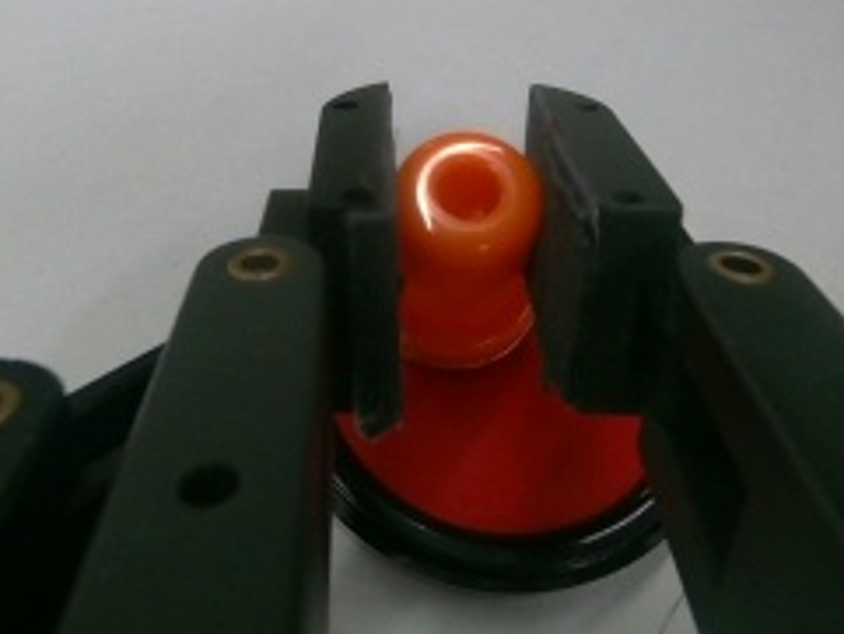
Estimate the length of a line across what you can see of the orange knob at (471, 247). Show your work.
Physical span ≈ 3.1 cm
Endpoints: (471, 134), (471, 366)
Span in the image = 366 − 134 = 232 px
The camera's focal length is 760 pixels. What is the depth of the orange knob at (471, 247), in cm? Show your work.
Depth = focal length × physical span / span in the image = 760 × 3.1 / 232 = 10.2 cm
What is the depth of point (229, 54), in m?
0.16
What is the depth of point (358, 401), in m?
0.08
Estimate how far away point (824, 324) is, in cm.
6.2
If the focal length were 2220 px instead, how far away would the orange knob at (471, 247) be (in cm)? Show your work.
Depth = focal length × physical span / span in the image = 2220 × 3.1 / 232 = 29.7 cm
